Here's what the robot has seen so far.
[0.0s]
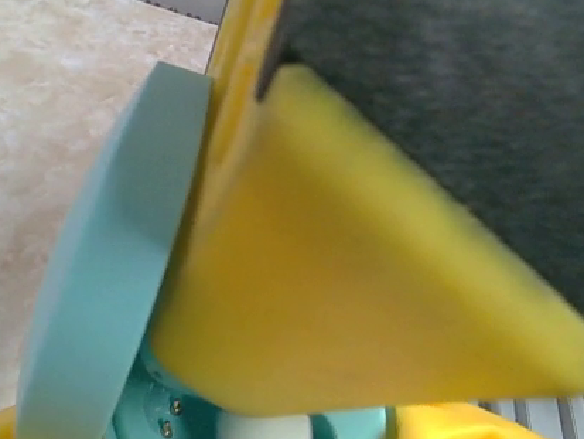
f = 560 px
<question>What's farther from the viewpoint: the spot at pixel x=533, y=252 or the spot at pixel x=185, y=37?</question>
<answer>The spot at pixel x=185, y=37</answer>
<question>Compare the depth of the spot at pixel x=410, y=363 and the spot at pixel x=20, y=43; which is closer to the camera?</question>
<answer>The spot at pixel x=410, y=363</answer>
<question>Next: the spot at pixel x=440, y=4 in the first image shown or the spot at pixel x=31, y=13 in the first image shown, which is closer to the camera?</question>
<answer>The spot at pixel x=440, y=4 in the first image shown</answer>
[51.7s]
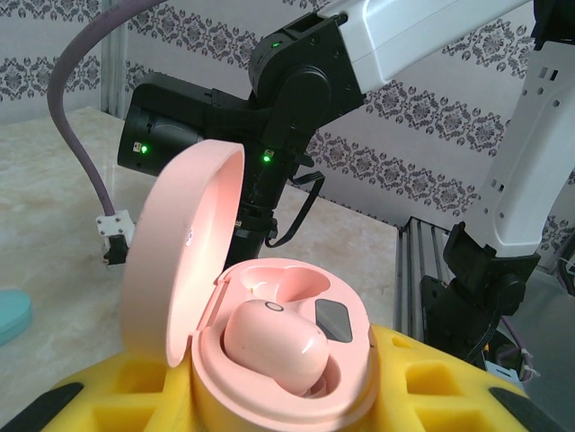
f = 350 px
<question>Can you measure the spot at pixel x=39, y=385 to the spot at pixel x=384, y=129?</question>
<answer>25.2 inches</answer>
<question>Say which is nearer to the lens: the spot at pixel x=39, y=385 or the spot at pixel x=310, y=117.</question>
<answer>The spot at pixel x=310, y=117</answer>
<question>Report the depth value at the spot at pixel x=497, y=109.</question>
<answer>24.1 inches</answer>
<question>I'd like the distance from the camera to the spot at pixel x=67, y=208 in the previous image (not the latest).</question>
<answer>14.9 inches</answer>
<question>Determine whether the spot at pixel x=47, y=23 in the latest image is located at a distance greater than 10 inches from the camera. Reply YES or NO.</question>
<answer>YES</answer>
